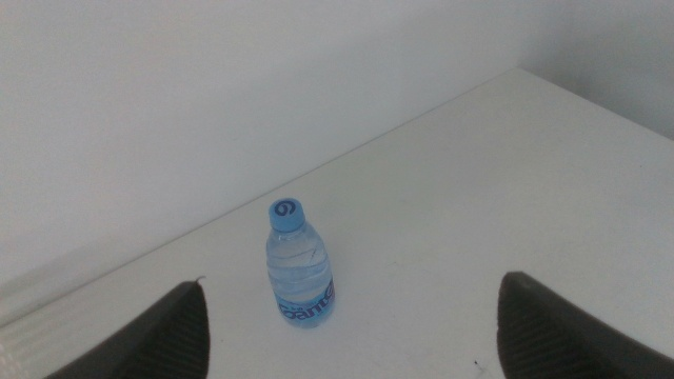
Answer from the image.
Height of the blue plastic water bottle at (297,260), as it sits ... 168 millimetres
